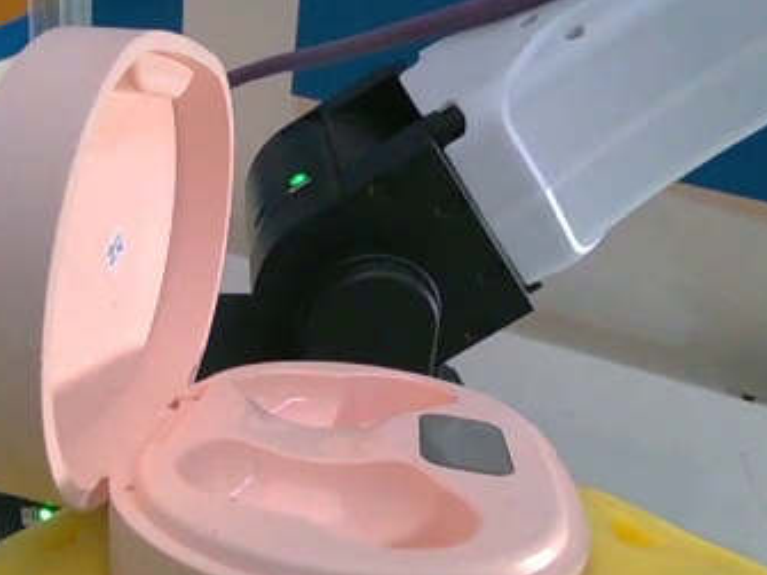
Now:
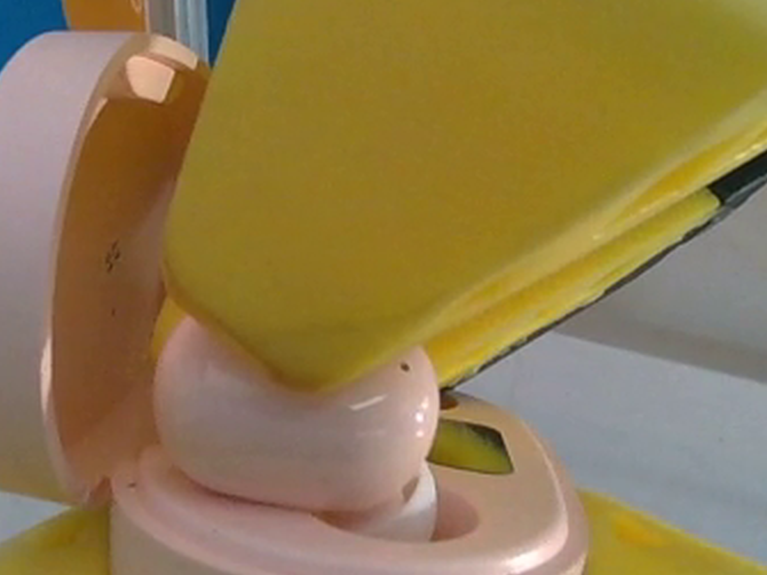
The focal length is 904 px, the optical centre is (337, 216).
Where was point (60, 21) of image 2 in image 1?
out of view
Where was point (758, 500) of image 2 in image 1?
[600, 471]
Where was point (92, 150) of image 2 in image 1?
moved
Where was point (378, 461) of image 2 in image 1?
moved
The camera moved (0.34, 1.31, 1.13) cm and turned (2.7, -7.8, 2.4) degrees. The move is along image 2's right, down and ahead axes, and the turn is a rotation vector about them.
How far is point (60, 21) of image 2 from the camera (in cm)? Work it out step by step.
In image 1: out of view, so can't triangulate
Depth by eye: about 73.9 cm
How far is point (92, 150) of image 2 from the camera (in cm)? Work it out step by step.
In image 1: it moved, so can't triangulate
Depth by eye: about 7.4 cm
